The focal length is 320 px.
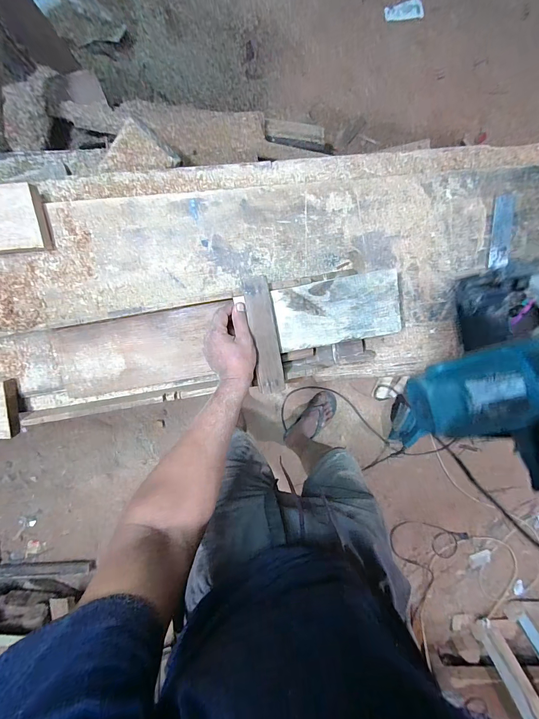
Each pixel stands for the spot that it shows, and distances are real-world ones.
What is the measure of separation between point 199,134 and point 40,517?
5.316ft

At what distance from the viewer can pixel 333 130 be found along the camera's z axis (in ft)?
4.43

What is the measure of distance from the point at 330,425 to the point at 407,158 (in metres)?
0.98

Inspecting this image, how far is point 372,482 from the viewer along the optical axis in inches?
57.56

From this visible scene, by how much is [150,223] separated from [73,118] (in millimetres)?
600

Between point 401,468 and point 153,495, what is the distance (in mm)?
1342

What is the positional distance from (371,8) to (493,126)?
69.3 centimetres

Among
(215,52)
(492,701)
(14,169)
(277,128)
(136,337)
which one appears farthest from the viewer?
(492,701)

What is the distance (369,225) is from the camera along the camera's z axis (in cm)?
59.8

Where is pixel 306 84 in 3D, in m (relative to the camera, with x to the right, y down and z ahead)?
(0.148, -1.107, 1.304)

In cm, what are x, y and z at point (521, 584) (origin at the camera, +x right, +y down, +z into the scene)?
(131.9, 118.0, 169.5)

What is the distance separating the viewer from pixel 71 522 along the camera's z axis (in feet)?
4.64

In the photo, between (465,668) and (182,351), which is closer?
(182,351)

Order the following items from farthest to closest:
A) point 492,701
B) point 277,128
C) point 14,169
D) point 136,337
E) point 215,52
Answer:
point 492,701
point 215,52
point 277,128
point 14,169
point 136,337

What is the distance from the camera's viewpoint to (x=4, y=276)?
0.60 meters

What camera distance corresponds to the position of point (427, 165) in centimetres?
58.8

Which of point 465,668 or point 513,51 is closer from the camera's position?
point 513,51

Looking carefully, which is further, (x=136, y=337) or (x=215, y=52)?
(x=215, y=52)

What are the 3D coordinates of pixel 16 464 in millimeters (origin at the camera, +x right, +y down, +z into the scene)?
(-1043, 434, 1335)

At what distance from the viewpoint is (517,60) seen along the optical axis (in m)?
1.30

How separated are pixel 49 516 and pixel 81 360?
124.6cm

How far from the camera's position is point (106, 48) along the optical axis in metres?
1.22

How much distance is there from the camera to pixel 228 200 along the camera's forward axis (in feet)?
1.92
